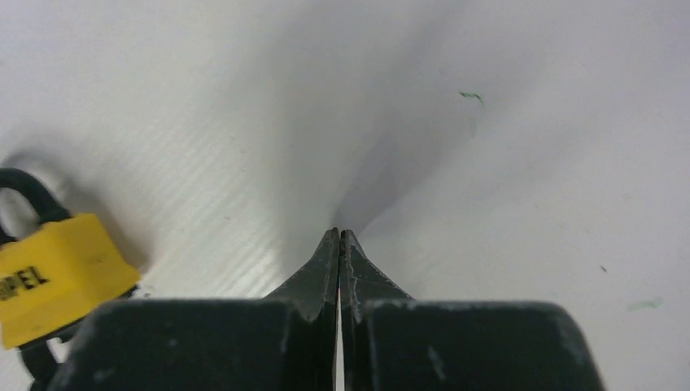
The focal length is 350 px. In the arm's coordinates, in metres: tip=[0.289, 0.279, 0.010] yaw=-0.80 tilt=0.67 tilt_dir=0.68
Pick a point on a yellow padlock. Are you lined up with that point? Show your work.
Yellow padlock: pixel (65, 272)
Going straight down, the gripper lands at: (338, 233)
Gap right in the image: about -0.098 m
Gap up in the image: about -0.004 m
Image right, in the arm's axes = (cos(yaw), sin(yaw)) = (cos(-0.80), sin(-0.80)) = (0.697, -0.717)
Image up, in the arm's axes = (-sin(yaw), cos(yaw)) = (0.717, 0.697)
Move = gap right * image right + gap up * image up = -0.098 * (0.697, -0.717) + (-0.004) * (0.717, 0.697) = (-0.071, 0.067) m
Target = tip + move = (0.289, 0.279) + (-0.071, 0.067) = (0.218, 0.346) m
Length of the move = sqrt((-0.071)^2 + 0.067^2) = 0.098 m
Lined up (within 0.02 m)? 0.098 >= 0.02, so no
